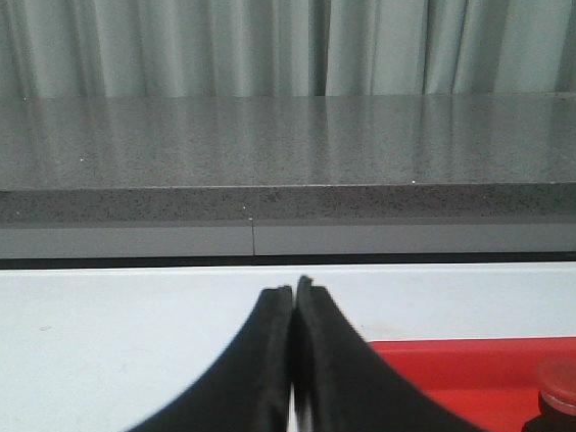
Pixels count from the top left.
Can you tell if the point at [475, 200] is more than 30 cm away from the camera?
Yes.
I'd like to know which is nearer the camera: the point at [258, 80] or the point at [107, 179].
point at [107, 179]
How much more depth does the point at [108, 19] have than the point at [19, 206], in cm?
52.6
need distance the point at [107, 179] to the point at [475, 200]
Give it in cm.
40.8
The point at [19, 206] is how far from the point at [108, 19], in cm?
67.4
